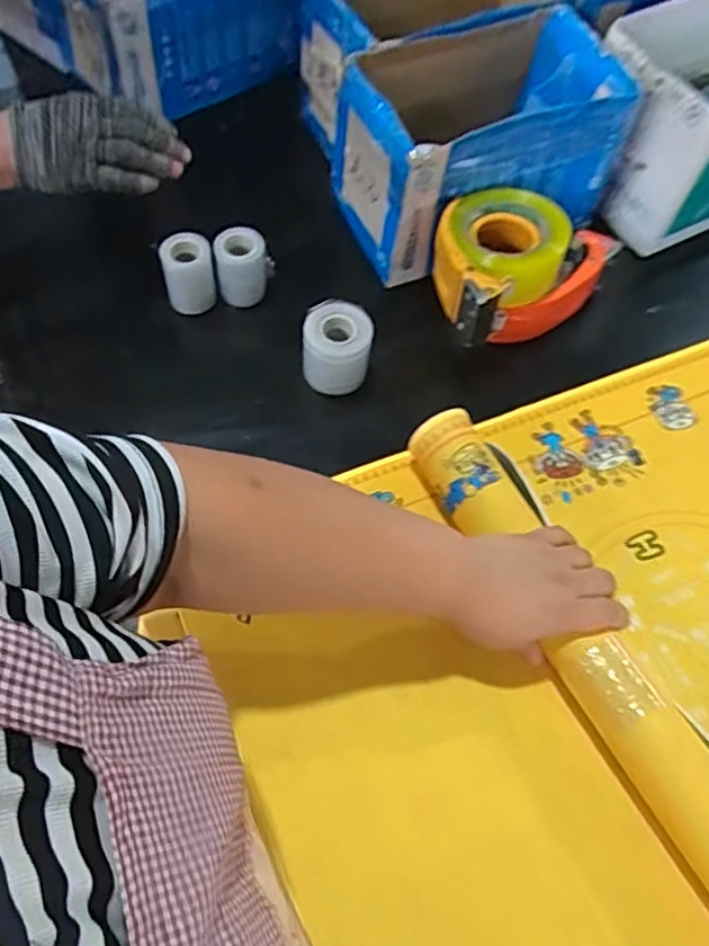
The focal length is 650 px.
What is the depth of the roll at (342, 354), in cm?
65.4
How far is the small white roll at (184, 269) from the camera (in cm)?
69.7
